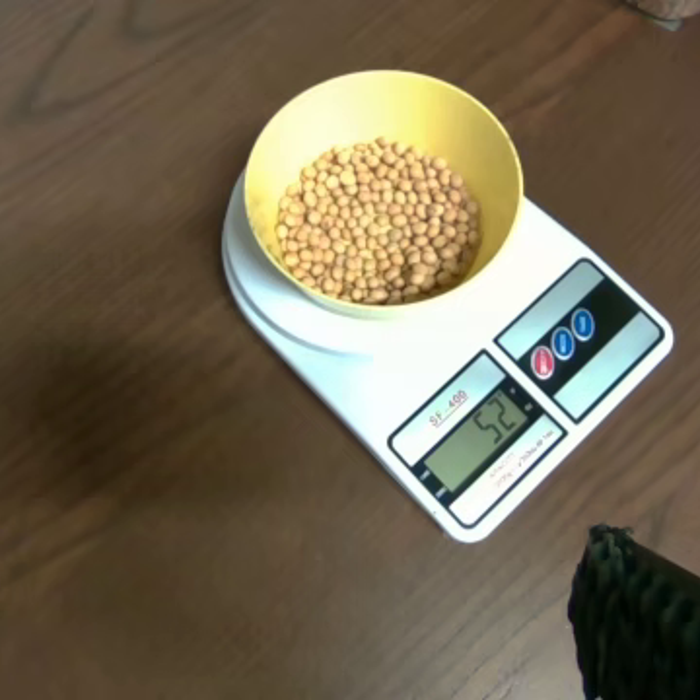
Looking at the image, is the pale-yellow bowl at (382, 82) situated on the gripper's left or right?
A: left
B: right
B
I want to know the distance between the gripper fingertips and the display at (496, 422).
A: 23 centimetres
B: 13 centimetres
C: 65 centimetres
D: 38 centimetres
A
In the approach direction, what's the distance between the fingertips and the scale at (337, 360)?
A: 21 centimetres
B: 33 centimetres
A
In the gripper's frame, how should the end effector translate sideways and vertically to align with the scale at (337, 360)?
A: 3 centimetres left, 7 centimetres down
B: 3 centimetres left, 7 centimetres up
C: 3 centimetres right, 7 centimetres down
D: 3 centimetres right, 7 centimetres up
C
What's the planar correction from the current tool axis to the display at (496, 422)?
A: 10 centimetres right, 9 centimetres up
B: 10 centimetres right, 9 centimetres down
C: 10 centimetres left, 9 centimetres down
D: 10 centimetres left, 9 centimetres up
B
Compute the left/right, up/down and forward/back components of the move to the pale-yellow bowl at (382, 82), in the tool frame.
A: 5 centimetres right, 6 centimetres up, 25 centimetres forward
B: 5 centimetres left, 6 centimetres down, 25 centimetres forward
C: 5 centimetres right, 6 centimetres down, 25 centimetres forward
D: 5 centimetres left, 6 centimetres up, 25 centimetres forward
A
